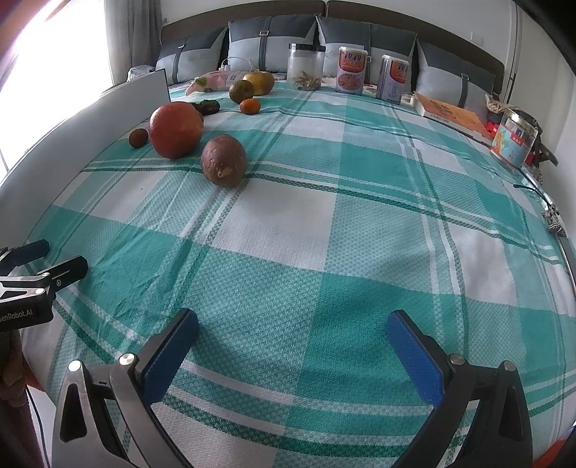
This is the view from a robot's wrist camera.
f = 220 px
the sweet potato at x=224, y=160 z-depth:
146 millimetres
shallower of the big red apple at x=175, y=130 and the small dark round fruit at x=139, y=138:
The big red apple
the green-brown fruit at x=241, y=91 to the book at x=450, y=113 dist:
470 millimetres
